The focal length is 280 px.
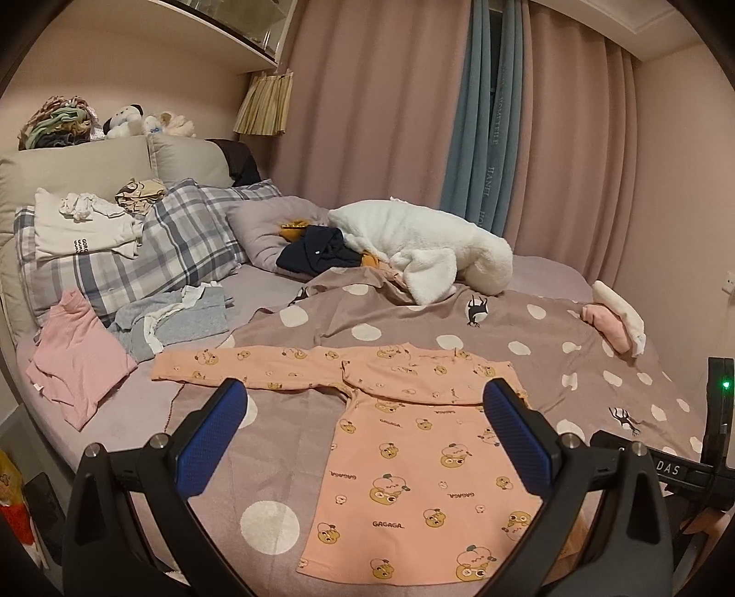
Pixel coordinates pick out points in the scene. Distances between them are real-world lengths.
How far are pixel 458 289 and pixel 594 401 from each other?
18.68 inches

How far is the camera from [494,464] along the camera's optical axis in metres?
0.312

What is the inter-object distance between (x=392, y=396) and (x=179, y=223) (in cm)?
66.3

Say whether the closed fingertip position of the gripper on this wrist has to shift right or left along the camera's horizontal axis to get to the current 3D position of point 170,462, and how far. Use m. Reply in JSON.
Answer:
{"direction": "left", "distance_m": 0.056}

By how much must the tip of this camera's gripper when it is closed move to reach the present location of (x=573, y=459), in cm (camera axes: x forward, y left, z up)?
(-7.7, -5.7, -0.9)

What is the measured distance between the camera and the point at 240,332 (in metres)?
0.525

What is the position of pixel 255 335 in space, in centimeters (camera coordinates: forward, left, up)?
(53.0, 22.7, -6.9)

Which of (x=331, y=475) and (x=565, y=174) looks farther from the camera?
(x=565, y=174)

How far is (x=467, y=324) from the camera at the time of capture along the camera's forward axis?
71.6cm

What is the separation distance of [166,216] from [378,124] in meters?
1.158

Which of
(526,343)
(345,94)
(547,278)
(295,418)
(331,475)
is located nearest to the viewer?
(331,475)

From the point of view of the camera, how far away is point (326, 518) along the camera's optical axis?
0.229 m

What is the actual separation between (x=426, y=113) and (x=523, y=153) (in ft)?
1.806

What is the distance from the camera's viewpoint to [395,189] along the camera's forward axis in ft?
4.627

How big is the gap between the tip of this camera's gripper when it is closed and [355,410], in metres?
0.284

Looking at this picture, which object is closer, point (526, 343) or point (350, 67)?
point (526, 343)

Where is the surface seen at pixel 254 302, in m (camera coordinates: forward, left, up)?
(0.668, 0.287, -0.005)

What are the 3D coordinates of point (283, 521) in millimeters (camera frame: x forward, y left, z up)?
(217, 89, -231)

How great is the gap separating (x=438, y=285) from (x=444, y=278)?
27 mm

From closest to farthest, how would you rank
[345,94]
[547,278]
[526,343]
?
1. [526,343]
2. [547,278]
3. [345,94]

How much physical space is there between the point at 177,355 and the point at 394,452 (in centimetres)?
39.5

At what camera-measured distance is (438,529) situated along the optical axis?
0.729 feet

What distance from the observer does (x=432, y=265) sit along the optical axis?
73.5cm

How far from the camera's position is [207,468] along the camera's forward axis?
6.8cm

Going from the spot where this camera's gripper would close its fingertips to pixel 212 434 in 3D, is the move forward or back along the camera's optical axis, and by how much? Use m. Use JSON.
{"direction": "back", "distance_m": 0.054}

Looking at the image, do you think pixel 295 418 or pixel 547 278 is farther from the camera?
pixel 547 278

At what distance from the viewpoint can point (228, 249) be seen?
2.561ft
